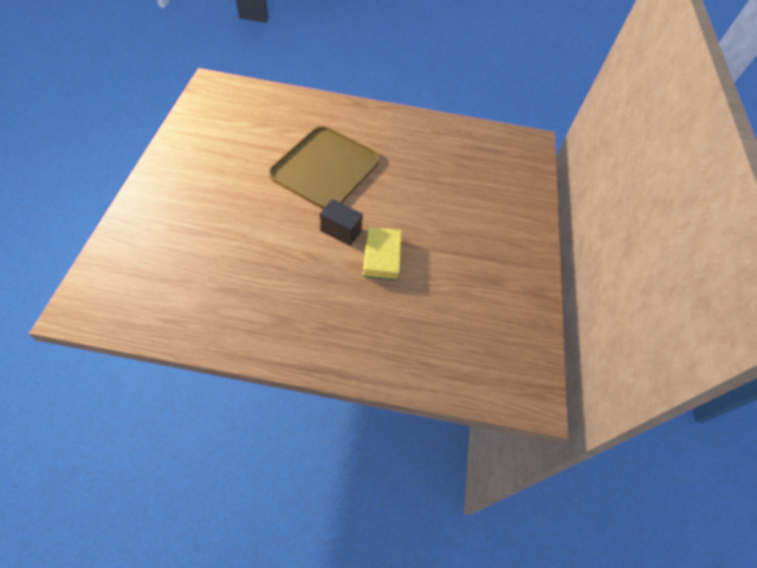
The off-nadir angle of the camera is 32°.
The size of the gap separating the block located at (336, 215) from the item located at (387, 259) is 0.6 inches.
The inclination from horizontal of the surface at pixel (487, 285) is 0°.
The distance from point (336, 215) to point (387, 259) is 5.4 inches.
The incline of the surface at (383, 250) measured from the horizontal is 0°.
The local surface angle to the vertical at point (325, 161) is 90°.
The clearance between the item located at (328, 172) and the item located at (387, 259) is 3.9 inches.
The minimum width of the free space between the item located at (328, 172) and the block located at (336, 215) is 0.7 inches.
